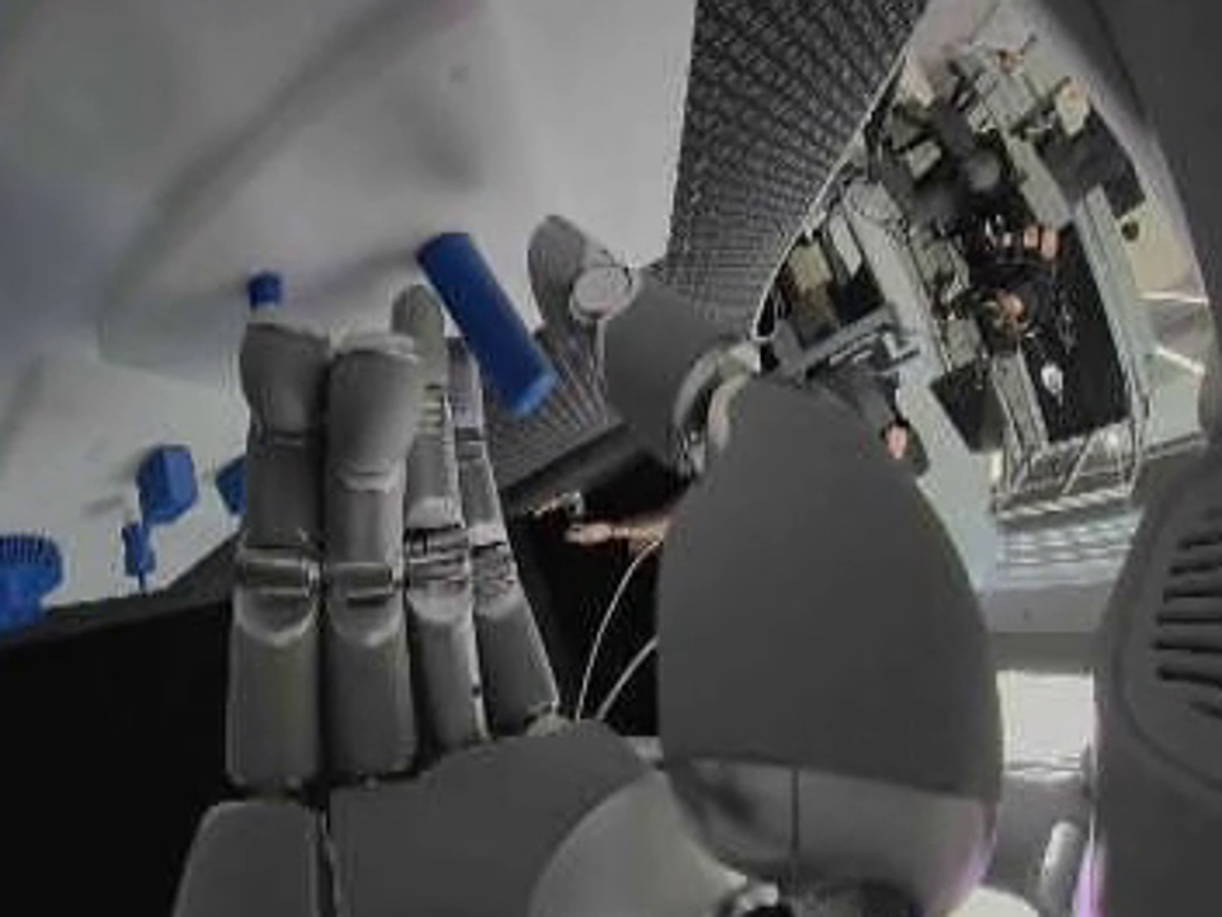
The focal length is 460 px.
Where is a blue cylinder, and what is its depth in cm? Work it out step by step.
Pixel: (519, 373)
Endpoints: (437, 236), (538, 406)
Size in pixels = √((538 - 437)² + (406 - 236)²) = 198 px
Physical size ≈ 4.7 cm
Depth = focal length · physical size / size in pixels = 460 · 4.7 / 198 = 10.9 cm
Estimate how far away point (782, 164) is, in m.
0.195
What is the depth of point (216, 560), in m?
0.296
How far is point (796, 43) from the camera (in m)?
0.121
